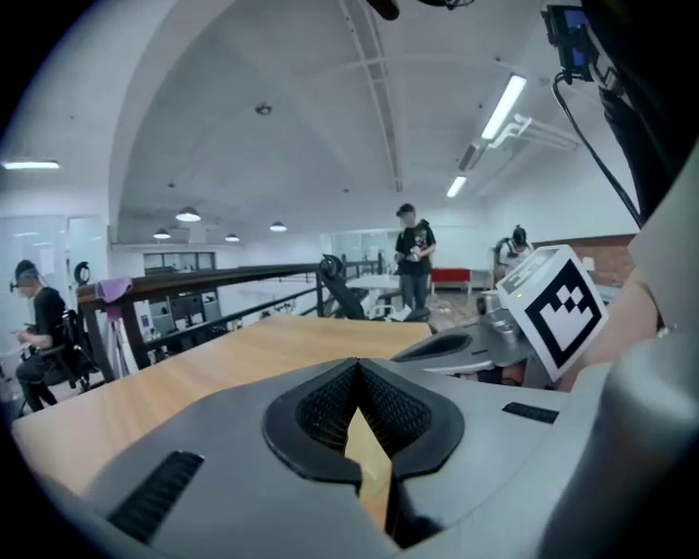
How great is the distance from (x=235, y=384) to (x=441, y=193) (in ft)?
20.66

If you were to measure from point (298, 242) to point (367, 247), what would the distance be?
241.3cm

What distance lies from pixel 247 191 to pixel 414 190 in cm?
532.6

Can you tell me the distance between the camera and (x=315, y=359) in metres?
0.45

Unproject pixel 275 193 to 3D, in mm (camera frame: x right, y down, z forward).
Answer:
(-2457, -2691, 4608)

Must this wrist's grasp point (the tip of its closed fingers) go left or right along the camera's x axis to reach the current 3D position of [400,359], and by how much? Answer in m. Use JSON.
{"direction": "right", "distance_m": 0.037}

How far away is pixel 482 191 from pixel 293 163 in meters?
5.50

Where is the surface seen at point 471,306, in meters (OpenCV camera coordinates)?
(2.793, 0.661, 3.396)

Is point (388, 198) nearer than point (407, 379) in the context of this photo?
No

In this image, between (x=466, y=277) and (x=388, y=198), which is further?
(x=388, y=198)

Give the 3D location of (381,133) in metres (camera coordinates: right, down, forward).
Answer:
(0.555, -2.839, 2.588)

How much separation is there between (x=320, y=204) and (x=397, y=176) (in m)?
2.65

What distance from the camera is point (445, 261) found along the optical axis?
498.4cm

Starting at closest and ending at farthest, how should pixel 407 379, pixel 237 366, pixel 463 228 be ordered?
pixel 407 379 < pixel 237 366 < pixel 463 228

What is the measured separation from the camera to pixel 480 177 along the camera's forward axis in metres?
3.34

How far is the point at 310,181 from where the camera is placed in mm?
4283

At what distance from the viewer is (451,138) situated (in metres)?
2.37

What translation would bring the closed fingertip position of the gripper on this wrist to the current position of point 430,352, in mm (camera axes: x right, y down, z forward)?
(72, 23, 42)

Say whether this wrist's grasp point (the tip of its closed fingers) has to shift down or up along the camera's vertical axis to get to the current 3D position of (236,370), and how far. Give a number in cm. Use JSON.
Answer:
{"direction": "down", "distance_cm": 20.0}

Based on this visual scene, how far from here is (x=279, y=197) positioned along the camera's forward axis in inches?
190.41

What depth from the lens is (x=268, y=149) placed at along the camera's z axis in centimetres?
268.9

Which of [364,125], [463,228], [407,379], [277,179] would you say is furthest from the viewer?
[463,228]

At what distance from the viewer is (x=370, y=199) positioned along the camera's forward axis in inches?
203.01

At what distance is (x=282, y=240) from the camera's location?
5600 mm

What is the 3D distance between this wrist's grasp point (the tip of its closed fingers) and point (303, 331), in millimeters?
604

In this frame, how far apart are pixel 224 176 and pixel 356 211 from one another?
4.01m

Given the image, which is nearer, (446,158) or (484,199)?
(446,158)
